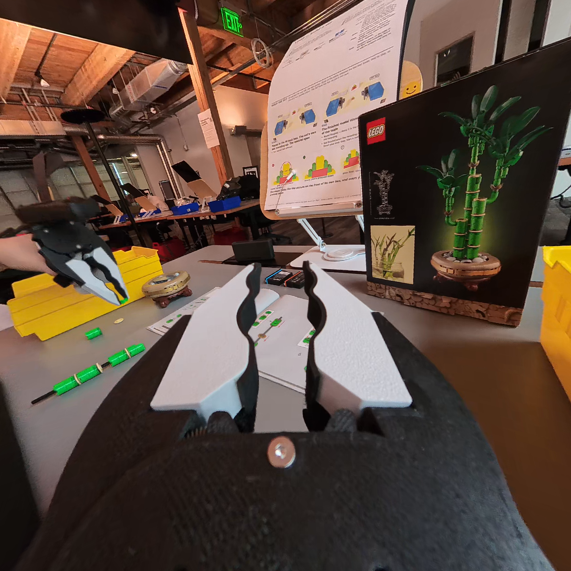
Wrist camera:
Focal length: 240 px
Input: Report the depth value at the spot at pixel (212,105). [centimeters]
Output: 330.3cm.
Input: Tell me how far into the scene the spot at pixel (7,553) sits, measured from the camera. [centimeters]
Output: I'd say 15.9cm.
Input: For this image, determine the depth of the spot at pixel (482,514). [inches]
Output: About 1.8in.
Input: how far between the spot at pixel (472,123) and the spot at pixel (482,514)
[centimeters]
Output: Approximately 31.7cm.
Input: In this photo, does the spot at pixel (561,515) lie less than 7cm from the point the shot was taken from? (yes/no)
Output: no
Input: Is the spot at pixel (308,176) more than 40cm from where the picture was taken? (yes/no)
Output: yes
